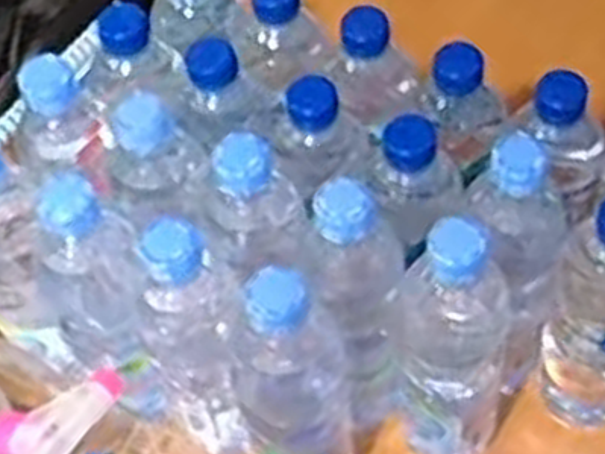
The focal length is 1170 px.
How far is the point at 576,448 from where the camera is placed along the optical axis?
0.81m

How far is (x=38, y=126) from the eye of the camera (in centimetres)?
73.3

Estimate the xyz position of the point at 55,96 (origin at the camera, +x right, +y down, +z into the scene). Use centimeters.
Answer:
(-14.8, -7.9, 71.4)

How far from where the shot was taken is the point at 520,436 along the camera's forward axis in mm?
815

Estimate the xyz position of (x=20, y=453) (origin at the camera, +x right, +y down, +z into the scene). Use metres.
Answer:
(-0.167, 0.134, 0.716)

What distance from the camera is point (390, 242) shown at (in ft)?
2.33

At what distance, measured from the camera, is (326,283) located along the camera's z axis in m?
0.71

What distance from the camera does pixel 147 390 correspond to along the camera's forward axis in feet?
2.55

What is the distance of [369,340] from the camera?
73.8 cm

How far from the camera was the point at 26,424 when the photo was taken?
0.73 meters

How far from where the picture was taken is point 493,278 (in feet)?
2.28

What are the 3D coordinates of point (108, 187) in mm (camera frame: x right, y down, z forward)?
(-118, -25, 725)
